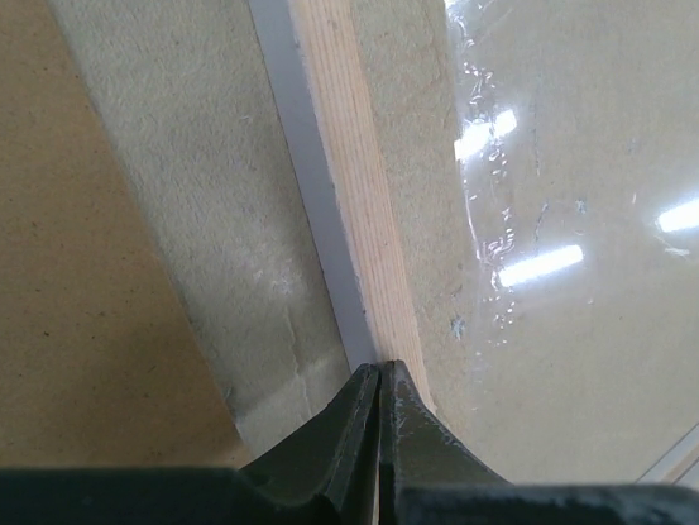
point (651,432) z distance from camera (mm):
277
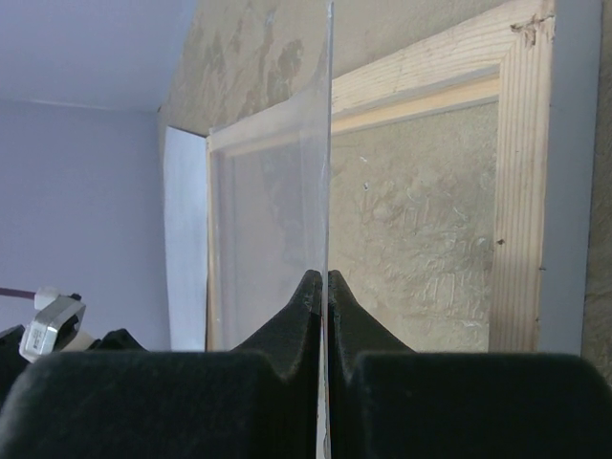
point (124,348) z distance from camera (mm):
416
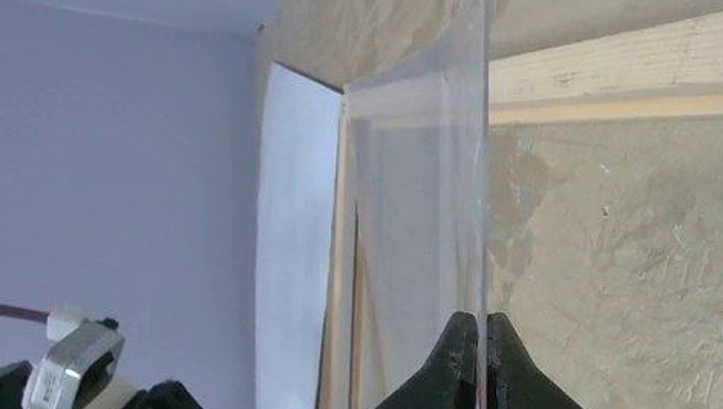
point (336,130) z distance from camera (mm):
483
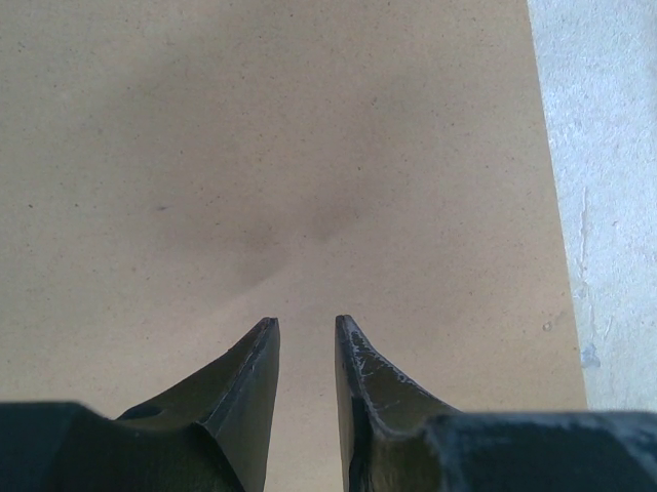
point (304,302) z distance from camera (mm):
190
